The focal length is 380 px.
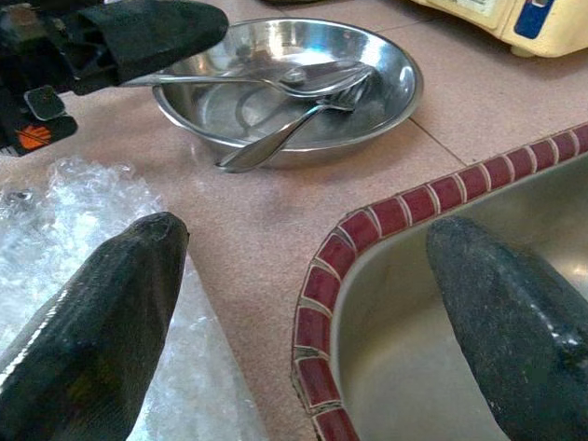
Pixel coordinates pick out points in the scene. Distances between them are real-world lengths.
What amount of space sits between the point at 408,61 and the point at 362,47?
0.039m

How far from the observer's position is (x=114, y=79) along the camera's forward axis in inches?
6.51

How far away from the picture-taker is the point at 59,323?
2.23 inches

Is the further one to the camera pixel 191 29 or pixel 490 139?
pixel 490 139

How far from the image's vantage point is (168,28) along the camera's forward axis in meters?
0.169

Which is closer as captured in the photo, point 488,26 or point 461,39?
point 488,26

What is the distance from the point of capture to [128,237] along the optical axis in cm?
7.9

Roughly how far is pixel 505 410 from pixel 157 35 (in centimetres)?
18.4

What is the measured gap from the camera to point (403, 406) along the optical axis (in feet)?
0.898

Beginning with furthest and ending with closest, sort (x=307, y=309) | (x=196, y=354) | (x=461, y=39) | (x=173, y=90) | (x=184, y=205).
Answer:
(x=461, y=39) > (x=173, y=90) > (x=184, y=205) > (x=307, y=309) > (x=196, y=354)

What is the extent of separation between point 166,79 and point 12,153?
0.298 feet

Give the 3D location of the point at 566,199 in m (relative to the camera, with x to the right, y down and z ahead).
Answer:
(0.197, -0.015, 0.267)

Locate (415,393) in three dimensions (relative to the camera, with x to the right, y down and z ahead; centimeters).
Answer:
(9.1, 13.1, 28.2)

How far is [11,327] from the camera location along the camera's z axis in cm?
11.9

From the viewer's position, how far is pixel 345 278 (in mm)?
183

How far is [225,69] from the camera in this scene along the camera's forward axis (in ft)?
0.891

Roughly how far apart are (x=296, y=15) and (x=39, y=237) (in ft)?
1.047
